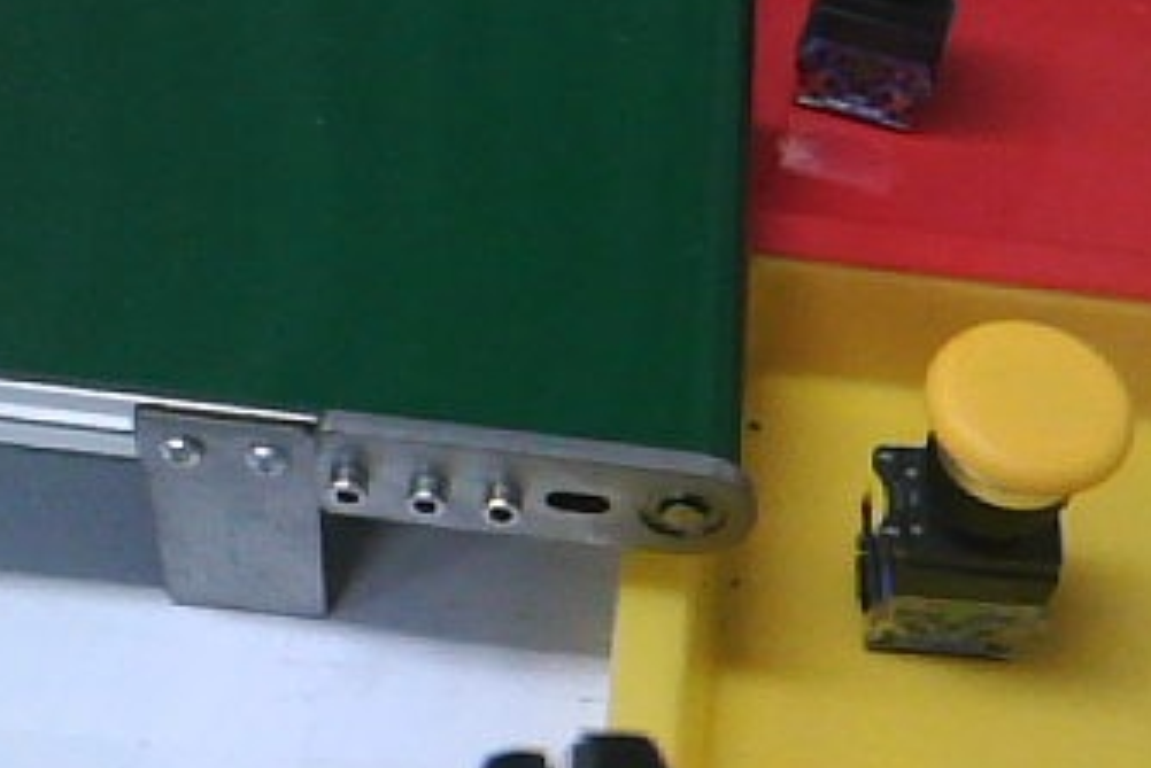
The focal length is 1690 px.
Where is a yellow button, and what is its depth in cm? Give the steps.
Pixel: (1028, 404)
Endpoints: (986, 326), (1071, 495)
Size in pixels = sqrt((1071 - 986)**2 + (495 - 326)**2) = 189 px
Real size ~ 3.6 cm
Distance from the camera = focal length * real size / size in pixels = 1690 * 3.6 / 189 = 32.2 cm
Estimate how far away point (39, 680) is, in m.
0.347
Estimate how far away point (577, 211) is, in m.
0.340
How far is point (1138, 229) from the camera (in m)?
0.440
